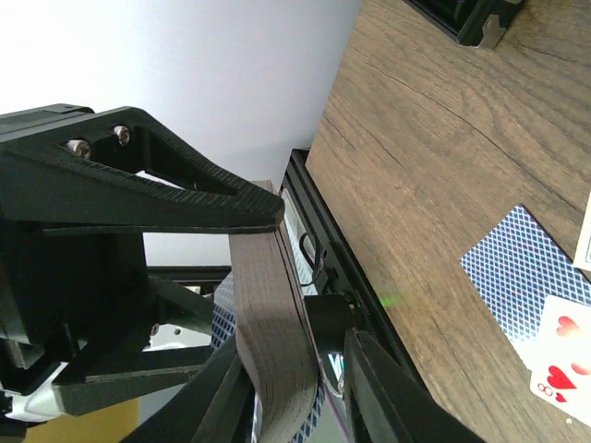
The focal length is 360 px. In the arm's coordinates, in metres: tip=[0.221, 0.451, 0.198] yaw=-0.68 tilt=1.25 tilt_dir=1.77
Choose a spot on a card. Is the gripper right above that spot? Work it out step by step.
Card: at (584, 246)
Going straight down, the gripper lands: right of the image
Offset right in the image ~ -0.016 m
Offset up in the image ~ 0.039 m
Image right, in the arm's axes = (cos(yaw), sin(yaw)) = (cos(-0.68), sin(-0.68)) = (0.778, -0.629)
Image up, in the arm's axes = (-sin(yaw), cos(yaw)) = (0.629, 0.778)
Move = offset right * image right + offset up * image up = -0.016 * (0.778, -0.629) + 0.039 * (0.629, 0.778) = (0.012, 0.040) m
Goal = tip + move = (0.221, 0.451) + (0.012, 0.040) = (0.233, 0.491) m
Length of the move = sqrt(0.012**2 + 0.040**2) = 0.042 m
Lined up (within 0.02 m)? 0.042 >= 0.02, so no
